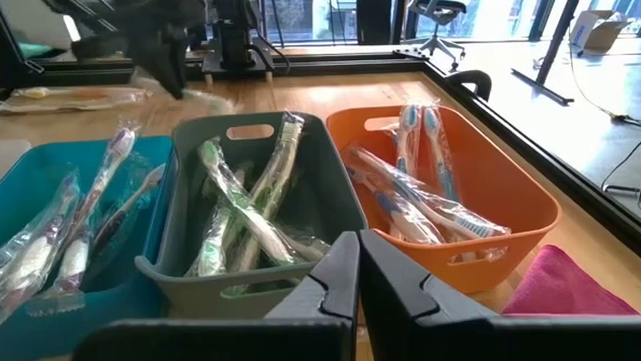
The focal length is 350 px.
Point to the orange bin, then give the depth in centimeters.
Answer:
[516, 205], 28.2 centimeters

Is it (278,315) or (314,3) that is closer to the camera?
(278,315)

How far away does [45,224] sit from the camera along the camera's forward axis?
0.257m

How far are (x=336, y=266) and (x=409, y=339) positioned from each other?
2.3 centimetres

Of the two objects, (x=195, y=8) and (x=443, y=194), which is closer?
(x=443, y=194)

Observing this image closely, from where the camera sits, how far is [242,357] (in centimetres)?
3.4

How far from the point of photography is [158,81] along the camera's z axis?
1.466ft

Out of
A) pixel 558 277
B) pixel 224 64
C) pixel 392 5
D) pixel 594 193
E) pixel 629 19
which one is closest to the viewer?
pixel 558 277

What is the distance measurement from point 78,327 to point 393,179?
9.58 inches

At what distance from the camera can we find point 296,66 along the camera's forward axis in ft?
2.229

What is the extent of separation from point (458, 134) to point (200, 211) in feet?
0.891

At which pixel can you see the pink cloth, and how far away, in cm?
[570, 286], 27.1 cm

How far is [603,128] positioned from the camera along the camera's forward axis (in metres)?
2.383

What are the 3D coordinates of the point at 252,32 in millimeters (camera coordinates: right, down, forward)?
(-133, -290, 684)

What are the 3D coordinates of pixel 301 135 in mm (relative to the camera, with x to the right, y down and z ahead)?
(-19, -45, 347)

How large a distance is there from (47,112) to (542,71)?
3.454 meters

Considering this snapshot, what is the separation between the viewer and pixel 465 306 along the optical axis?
0.060 metres

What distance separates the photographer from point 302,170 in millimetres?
377

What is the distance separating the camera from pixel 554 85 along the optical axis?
9.729 feet
